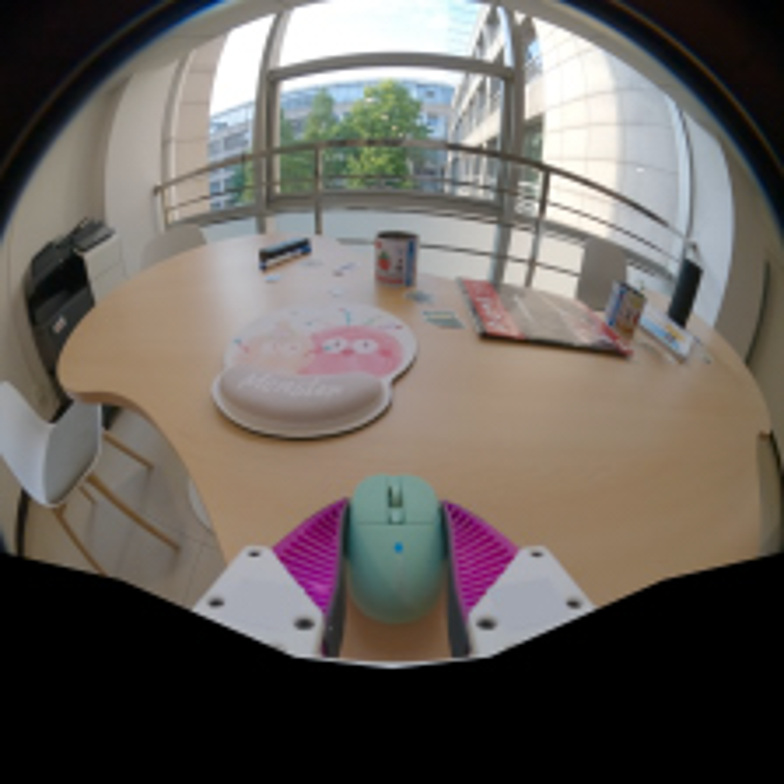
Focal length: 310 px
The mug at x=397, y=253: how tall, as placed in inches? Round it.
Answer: It's 3in tall.
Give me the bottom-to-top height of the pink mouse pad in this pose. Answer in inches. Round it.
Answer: It stands 1in high.
